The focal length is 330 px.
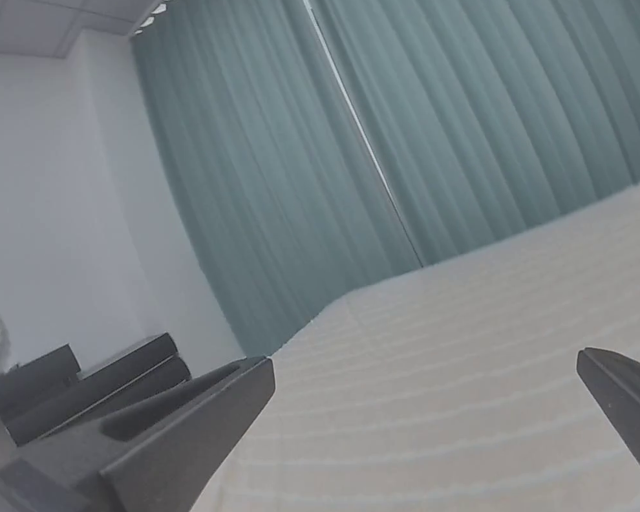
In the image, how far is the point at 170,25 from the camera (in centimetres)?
222.5

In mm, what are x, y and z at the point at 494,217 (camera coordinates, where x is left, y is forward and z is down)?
(-861, 1517, -174)

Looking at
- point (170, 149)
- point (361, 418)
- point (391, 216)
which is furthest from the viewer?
point (170, 149)

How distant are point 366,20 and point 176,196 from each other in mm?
1908

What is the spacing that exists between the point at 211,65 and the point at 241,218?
3.501 ft

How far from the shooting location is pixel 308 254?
214.2 centimetres

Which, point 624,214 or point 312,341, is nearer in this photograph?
point 624,214

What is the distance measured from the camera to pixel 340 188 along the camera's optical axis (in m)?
1.893

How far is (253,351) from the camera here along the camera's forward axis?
2.684 metres

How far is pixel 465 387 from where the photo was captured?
0.543 metres

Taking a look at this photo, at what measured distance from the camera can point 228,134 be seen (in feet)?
7.171

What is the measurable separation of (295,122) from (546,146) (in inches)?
55.25

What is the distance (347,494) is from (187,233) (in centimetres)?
249.3

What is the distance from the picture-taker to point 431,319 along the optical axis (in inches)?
35.52

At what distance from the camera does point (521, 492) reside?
0.301 m

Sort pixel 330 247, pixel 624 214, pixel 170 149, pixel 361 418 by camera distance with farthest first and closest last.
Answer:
pixel 170 149 → pixel 330 247 → pixel 624 214 → pixel 361 418

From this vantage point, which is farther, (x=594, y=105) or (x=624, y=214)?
(x=594, y=105)

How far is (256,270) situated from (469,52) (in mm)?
1899

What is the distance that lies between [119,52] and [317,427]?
313.8cm

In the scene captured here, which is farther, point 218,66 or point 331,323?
point 218,66

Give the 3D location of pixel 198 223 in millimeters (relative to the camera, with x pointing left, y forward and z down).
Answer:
(918, 2566, -222)

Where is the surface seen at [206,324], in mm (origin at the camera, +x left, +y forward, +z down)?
(853, 2578, 514)

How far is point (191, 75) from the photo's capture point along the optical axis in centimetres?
222.5
